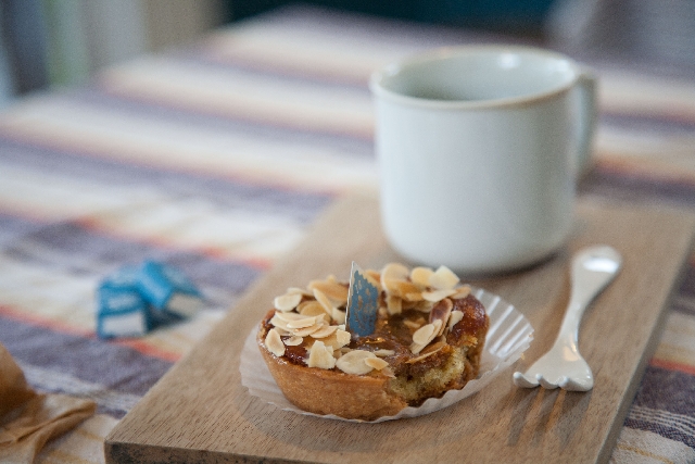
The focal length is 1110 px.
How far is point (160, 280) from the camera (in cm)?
45.2
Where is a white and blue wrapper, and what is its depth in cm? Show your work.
Location: (168, 289)
Edges: (139, 270), (198, 310)
Apparent span = √((198 − 139)² + (310 − 270)²) = 71 px
Real span ≈ 2.9 cm
Depth = focal length × real span / apparent span = 1110 × 2.9 / 71 = 45.3 cm
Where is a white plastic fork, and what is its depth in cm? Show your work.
Location: (566, 341)
Edges: (550, 388), (604, 246)
Apparent span = √((604 − 550)² + (388 − 246)²) = 152 px
Real span ≈ 5.5 cm
Depth = focal length × real span / apparent span = 1110 × 5.5 / 152 = 40.2 cm
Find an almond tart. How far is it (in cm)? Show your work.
Location: (380, 359)
Edges: (265, 361), (487, 326)
Apparent span = √((487 − 265)² + (361 − 326)²) = 225 px
Real span ≈ 7.5 cm
Depth = focal length × real span / apparent span = 1110 × 7.5 / 225 = 37.0 cm
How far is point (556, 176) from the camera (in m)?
0.44
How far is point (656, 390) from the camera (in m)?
0.39
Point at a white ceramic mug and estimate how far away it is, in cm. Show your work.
Location: (481, 154)
Edges: (429, 265), (529, 48)
Apparent span = √((529 − 429)² + (265 − 48)²) = 239 px
Real span ≈ 9.4 cm
Depth = focal length × real span / apparent span = 1110 × 9.4 / 239 = 43.7 cm
